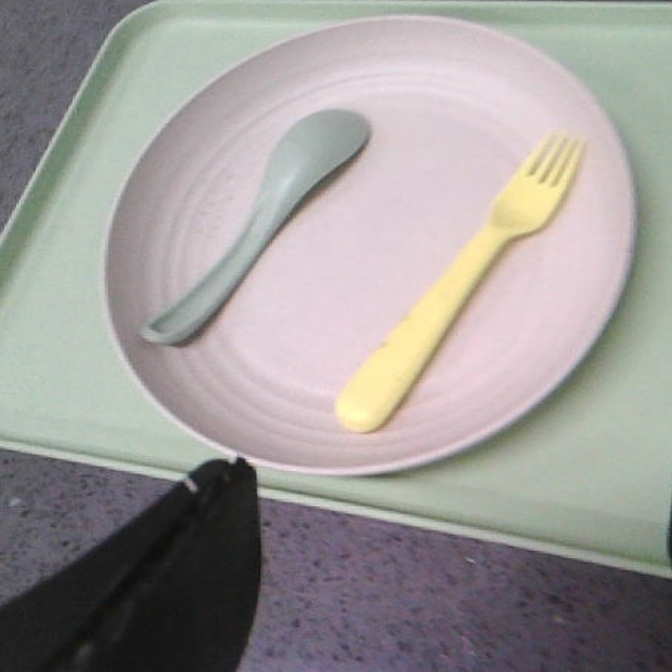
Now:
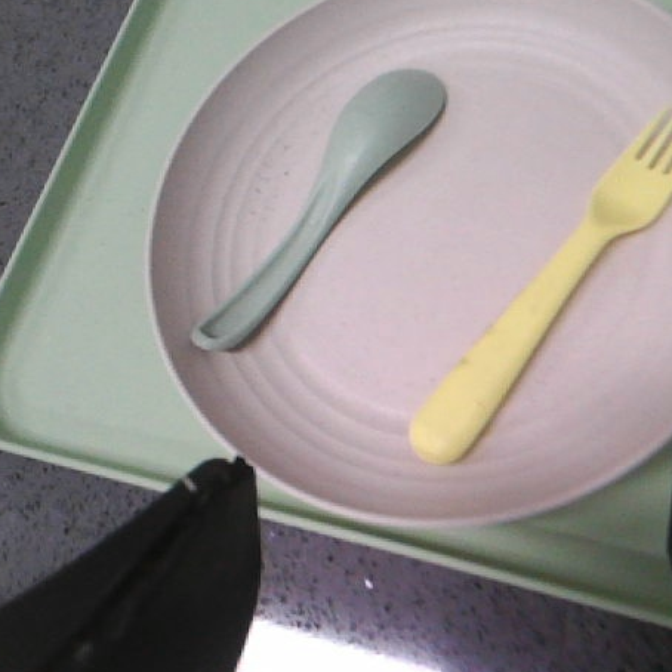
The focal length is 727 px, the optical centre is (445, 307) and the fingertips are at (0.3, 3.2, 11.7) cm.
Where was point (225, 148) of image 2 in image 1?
[175, 177]
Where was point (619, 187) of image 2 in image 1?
[514, 198]
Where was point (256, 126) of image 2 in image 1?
[203, 159]
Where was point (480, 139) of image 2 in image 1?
[398, 164]
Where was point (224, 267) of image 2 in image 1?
[172, 276]
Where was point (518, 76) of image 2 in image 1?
[431, 112]
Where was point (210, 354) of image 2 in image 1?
[159, 348]
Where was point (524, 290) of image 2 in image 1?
[434, 284]
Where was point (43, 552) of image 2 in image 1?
[2, 534]
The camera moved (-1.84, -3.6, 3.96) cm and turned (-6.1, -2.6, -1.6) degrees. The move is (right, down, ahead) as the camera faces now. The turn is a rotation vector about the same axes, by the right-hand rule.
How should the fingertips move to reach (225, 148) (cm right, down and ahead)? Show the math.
Same point in image 1: (175, 177)
Lens distortion: small
Corrected for the turn = (175, 177) rotated by (6.1, 2.6, 1.6) degrees = (210, 91)
Disparity in y = 91 − 148 = -57 px
Pixels from centre = 91 − 307 = -216 px
Depth = (focal length × move down − pixels from centre × move ahead) / disparity = (727 × (-3.6) − (-216) × 3.96) / (-57) = (-2617.2 − (-855.36)) / (-57) = -1761.84 / (-57) = 30.9 cm
Right of the camera = (x − centre x) × depth / focal length = (225 − 445) × 30.9 / 727 = -9.4 cm
Down from the camera = (y − centre y) × depth / focal length = (148 − 307) × 30.9 / 727 = -6.8 cm
Offset = (right, down, depth) − fingertips = (-9.4, -6.8, 30.9) − (0.3, 3.2, 11.7) = (-9.7, -10.0, 19.2) cm
Between the fingers? no
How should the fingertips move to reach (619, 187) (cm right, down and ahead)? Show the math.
Same point in image 1: (514, 198)
Lens distortion: small
Corrected for the turn = (514, 198) rotated by (6.1, 2.6, 1.6) degrees = (554, 119)
Disparity in y = 119 − 187 = -68 px
Pixels from centre = 119 − 307 = -188 px
Depth = (focal length × move down − pixels from centre × move ahead) / disparity = (727 × (-3.6) − (-188) × 3.96) / (-68) = (-2617.2 − (-744.48)) / (-68) = -1872.72 / (-68) = 27.5 cm
Right of the camera = (x − centre x) × depth / focal length = (619 − 445) × 27.5 / 727 = 6.6 cm
Down from the camera = (y − centre y) × depth / focal length = (187 − 307) × 27.5 / 727 = -4.5 cm
Offset = (right, down, depth) − fingertips = (6.6, -4.5, 27.5) − (0.3, 3.2, 11.7) = (6.3, -7.7, 15.8) cm
Between the fingers? no
